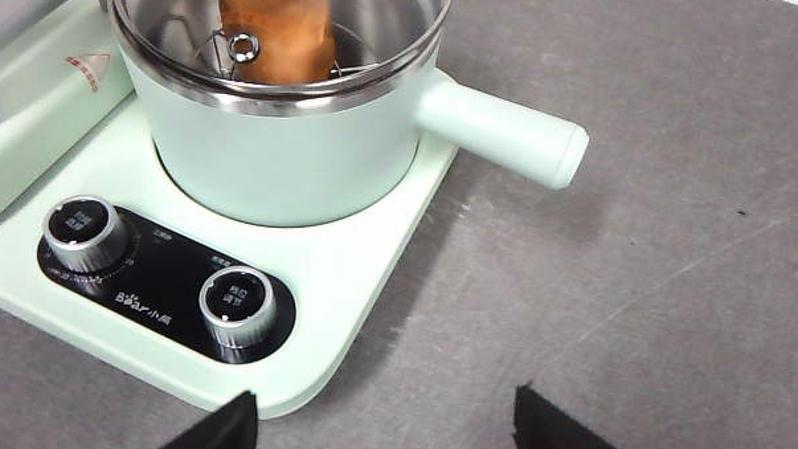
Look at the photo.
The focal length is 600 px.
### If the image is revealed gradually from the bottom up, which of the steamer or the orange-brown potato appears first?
the steamer

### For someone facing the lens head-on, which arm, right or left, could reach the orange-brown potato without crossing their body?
right

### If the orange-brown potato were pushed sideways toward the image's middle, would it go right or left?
right

